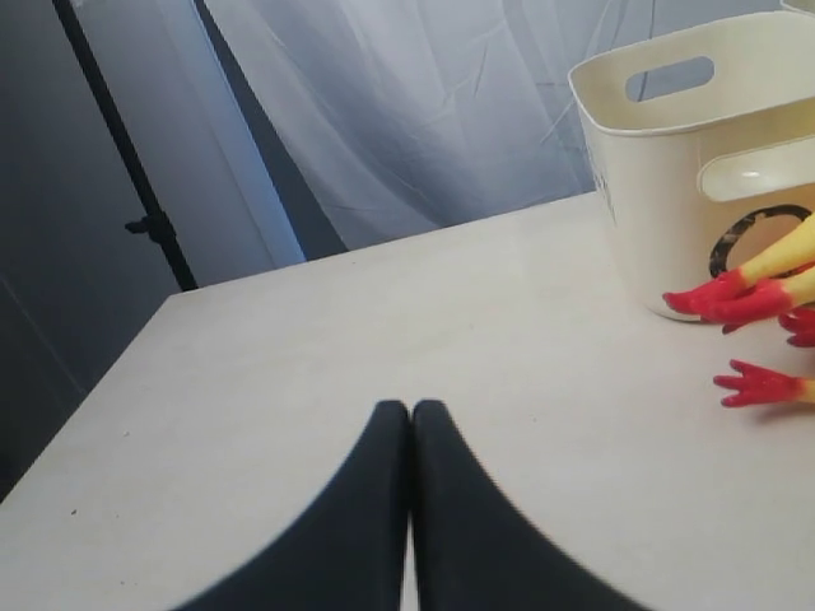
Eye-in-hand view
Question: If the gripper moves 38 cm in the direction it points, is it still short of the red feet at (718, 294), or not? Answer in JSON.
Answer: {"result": false}

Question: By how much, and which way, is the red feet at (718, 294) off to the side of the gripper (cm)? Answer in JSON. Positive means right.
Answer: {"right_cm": 16.0}

